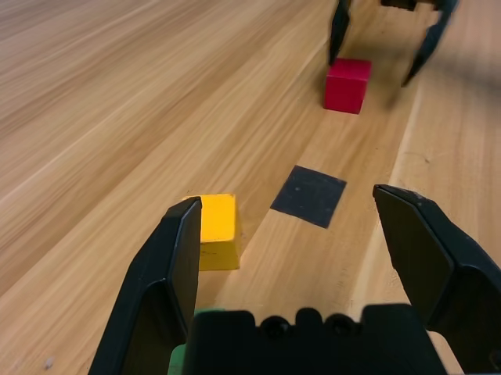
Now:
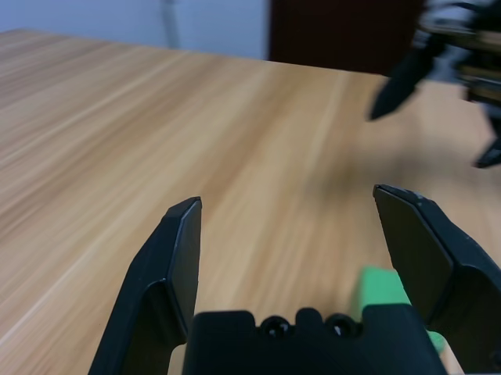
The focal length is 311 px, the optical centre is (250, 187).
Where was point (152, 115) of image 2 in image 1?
[173, 23]
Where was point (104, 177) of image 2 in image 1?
[128, 70]
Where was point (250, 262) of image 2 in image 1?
[236, 127]
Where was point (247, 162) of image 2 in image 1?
[250, 59]
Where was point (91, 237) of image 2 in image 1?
[115, 109]
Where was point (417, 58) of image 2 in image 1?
out of view
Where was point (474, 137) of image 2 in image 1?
[486, 36]
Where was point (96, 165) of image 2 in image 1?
[123, 61]
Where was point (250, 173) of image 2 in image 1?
[251, 66]
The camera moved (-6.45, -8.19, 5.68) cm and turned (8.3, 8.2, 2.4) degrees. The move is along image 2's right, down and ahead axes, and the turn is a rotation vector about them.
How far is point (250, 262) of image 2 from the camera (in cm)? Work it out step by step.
Match in image 1: (236, 127)
Lens distortion: small
Corrected for the turn = (236, 127) rotated by (-8.3, -8.2, -2.4) degrees = (190, 174)
Parallax in y = 174 − 262 = -88 px
Pixels from centre = 174 − 187 = -13 px
Depth = (focal length × move down − pixels from centre × move ahead) / parallax = (311 × (-8.19) − (-13) × 5.68) / (-88) = (-2547.09 − (-73.84)) / (-88) = -2473.25 / (-88) = 28.1 cm
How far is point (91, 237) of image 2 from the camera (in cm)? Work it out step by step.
Match in image 1: (115, 109)
Lens distortion: small
Corrected for the turn = (115, 109) rotated by (-8.3, -8.2, -2.4) degrees = (60, 158)
Parallax in y = 158 − 237 = -79 px
Pixels from centre = 158 − 187 = -29 px
Depth = (focal length × move down − pixels from centre × move ahead) / parallax = (311 × (-8.19) − (-29) × 5.68) / (-79) = (-2547.09 − (-164.72)) / (-79) = -2382.37 / (-79) = 30.2 cm
